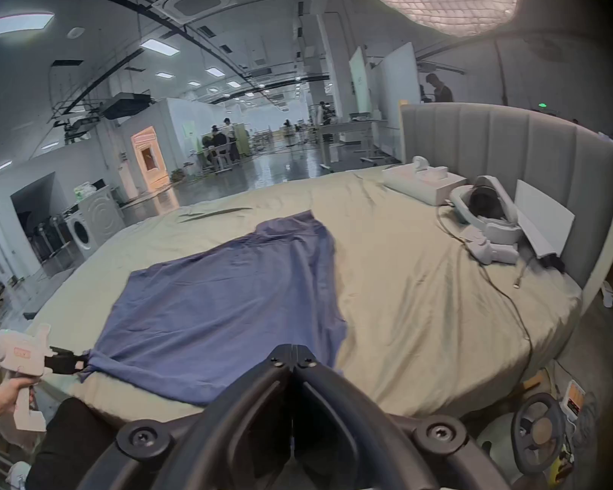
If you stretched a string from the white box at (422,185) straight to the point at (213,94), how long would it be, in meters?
7.87
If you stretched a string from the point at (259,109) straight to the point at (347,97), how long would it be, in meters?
2.89
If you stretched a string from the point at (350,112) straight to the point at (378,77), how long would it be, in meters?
2.23
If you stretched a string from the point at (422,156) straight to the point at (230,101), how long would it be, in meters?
7.23
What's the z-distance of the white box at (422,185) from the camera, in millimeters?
663
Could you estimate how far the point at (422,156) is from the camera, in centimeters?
92
